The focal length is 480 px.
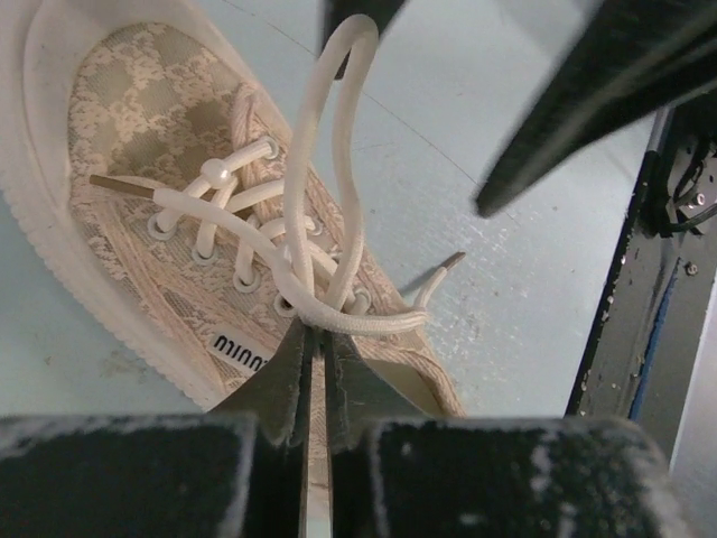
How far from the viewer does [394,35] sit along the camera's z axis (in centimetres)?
26.4

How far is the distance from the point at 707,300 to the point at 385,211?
0.33 m

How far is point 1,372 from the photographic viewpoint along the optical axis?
0.17m

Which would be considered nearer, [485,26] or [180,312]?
[180,312]

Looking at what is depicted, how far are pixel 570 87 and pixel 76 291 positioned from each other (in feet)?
0.53

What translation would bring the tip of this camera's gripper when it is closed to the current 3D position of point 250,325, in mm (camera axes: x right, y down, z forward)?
(-23, 0, 4)

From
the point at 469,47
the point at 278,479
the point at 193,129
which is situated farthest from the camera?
the point at 469,47

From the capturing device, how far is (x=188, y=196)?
14.4cm

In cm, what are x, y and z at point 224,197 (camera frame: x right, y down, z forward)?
(-4.4, -2.3, 15.5)

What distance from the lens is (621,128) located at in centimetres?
12.0

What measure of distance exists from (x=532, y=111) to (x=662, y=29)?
0.03 metres

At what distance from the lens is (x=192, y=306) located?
15.1cm

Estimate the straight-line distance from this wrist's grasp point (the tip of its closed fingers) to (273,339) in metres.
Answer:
0.02

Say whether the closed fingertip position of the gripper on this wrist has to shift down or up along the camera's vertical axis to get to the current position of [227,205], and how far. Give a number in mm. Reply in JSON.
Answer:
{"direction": "up", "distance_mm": 39}

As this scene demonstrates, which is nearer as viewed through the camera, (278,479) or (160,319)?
(278,479)

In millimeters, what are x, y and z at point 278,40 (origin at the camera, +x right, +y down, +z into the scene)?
(-39, -109, 227)

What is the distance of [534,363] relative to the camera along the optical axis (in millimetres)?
315

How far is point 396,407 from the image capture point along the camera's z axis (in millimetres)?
82

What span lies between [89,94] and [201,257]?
0.06 m

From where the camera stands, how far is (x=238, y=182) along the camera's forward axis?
16.1cm

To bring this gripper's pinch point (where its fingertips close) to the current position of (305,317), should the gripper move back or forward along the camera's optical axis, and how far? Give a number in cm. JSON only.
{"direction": "back", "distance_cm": 1.9}

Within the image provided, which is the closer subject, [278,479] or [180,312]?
[278,479]

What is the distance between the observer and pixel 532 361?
0.31 m

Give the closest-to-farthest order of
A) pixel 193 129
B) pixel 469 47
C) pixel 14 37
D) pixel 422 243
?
1. pixel 14 37
2. pixel 193 129
3. pixel 422 243
4. pixel 469 47

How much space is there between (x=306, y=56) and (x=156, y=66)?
0.10 m

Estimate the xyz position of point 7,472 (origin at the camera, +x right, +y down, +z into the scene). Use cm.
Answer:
(-2.3, 1.4, 3.0)
